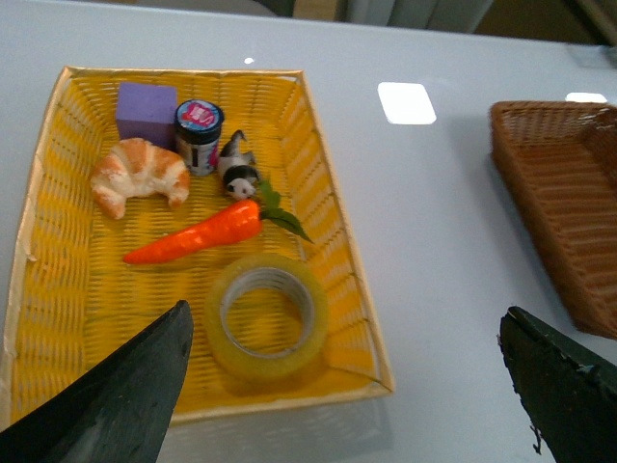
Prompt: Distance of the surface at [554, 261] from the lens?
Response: 45 centimetres

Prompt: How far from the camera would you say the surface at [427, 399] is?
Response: 37 centimetres

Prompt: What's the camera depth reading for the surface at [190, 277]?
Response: 38 centimetres

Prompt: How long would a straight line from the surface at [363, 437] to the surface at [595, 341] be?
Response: 30 centimetres

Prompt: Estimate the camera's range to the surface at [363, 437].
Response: 34 centimetres

